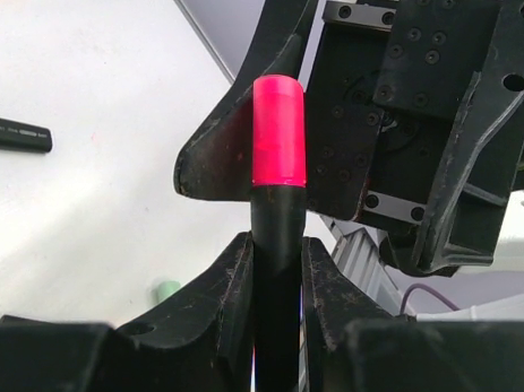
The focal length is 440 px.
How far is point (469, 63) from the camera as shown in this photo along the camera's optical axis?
0.540 feet

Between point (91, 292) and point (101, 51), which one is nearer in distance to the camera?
point (91, 292)

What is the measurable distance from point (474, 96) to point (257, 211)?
0.084m

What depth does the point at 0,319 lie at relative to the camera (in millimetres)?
333

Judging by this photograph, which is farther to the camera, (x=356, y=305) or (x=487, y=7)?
(x=487, y=7)

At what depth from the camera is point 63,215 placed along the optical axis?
40.2cm

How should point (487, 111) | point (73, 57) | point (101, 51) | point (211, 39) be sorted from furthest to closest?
point (211, 39), point (101, 51), point (73, 57), point (487, 111)

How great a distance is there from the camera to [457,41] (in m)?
0.167

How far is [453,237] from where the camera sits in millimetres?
159

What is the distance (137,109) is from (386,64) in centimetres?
39.9

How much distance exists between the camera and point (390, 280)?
84.1 cm

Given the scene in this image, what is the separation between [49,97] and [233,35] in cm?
37.4

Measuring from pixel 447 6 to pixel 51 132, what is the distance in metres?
0.360

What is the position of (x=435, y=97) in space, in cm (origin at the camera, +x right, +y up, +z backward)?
(6.9, 3.9, -16.9)

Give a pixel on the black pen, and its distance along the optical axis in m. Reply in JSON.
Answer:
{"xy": [277, 312], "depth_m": 0.127}

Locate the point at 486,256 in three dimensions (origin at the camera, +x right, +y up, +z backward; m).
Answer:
(0.084, -0.023, -0.158)

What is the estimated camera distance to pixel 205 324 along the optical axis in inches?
3.02

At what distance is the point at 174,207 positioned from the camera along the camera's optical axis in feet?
1.656
